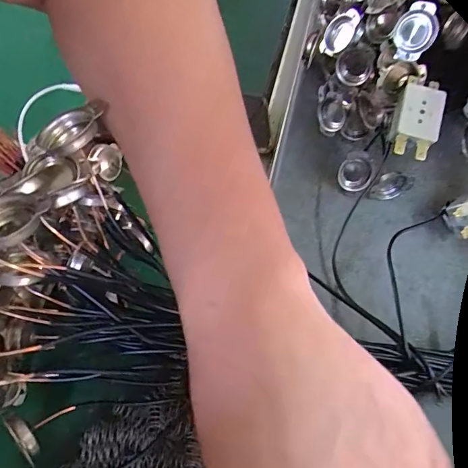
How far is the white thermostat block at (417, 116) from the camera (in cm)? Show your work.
Edge pixels: (436, 82), (416, 160)
True size ≈ 5.7 cm
Size in pixels = sqrt((436 - 416)^2 + (160 - 82)^2) = 81 px
Focal length ≈ 410 px
Depth = focal length * true size / size in pixels = 410 * 5.7 / 81 = 28.9 cm
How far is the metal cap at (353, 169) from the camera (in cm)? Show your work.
Edge pixels: (355, 150), (355, 192)
True size ≈ 3.4 cm
Size in pixels = 192 - 150 = 42 px
Depth = focal length * true size / size in pixels = 410 * 3.4 / 42 = 33.2 cm
